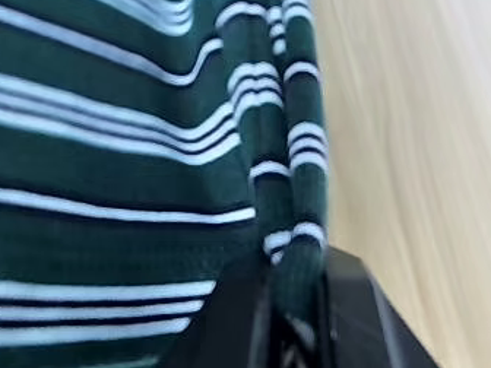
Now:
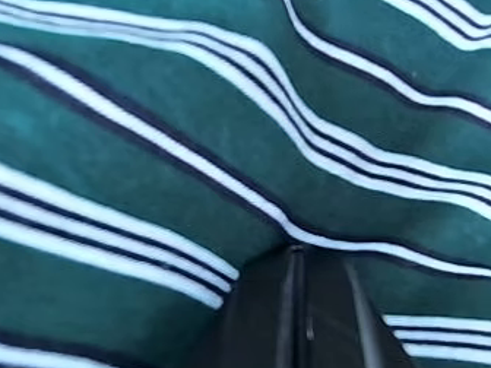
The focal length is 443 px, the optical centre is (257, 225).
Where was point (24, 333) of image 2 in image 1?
moved
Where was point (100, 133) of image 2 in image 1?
moved
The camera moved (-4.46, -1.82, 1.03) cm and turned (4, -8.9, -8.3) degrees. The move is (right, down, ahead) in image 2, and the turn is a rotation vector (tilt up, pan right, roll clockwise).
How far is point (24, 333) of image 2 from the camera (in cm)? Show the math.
Same point in image 1: it moved, so can't triangulate
Depth: about 7.0 cm
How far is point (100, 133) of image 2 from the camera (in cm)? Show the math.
Same point in image 1: it moved, so can't triangulate
Depth: about 7.6 cm
